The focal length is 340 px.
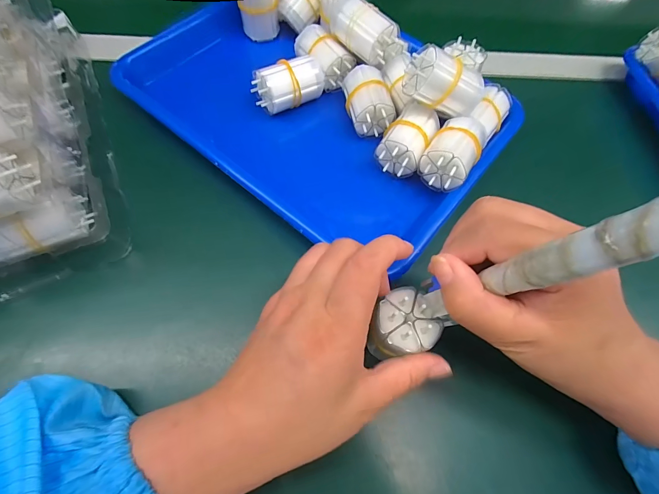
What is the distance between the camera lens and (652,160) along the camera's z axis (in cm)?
34.0

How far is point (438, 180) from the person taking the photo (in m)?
0.280

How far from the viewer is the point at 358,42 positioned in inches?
12.21

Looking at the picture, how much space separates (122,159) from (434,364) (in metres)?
0.308

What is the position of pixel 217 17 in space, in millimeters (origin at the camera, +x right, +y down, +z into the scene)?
(-120, -247, 365)

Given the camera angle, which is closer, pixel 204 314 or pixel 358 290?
pixel 358 290

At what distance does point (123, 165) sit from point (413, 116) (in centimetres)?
26.0

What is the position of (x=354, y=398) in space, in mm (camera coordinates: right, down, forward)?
(12, 76, 171)

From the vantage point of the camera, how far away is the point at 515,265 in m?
0.148

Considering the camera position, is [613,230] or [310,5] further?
[310,5]

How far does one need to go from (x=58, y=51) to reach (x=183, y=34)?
0.386 feet

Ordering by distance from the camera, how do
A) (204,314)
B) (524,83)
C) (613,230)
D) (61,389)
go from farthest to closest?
1. (524,83)
2. (204,314)
3. (61,389)
4. (613,230)

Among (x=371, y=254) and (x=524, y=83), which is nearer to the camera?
(x=371, y=254)

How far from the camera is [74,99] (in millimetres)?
303

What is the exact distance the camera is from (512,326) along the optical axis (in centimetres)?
16.0

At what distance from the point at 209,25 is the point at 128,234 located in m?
0.246

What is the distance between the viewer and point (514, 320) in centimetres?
16.0

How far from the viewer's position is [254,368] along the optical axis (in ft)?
0.582

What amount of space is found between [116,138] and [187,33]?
13.5cm

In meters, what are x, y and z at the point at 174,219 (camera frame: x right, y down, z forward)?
(-0.133, -0.023, 0.291)

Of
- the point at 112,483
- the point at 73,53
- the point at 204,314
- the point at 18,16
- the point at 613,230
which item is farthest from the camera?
the point at 73,53

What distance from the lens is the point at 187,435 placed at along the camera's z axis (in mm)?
167

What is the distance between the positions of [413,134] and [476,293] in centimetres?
16.7
